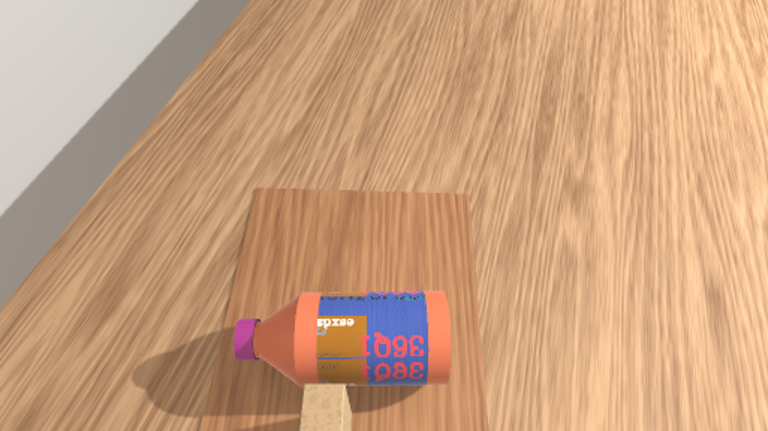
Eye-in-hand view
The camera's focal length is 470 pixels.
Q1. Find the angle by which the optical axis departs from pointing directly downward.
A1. 37°

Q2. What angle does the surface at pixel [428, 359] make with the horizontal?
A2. 49°

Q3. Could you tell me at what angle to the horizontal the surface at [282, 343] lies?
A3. 44°

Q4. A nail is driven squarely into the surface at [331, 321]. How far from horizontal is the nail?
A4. 88°

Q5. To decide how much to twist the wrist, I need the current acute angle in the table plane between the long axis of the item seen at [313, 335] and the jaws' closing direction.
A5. 1°

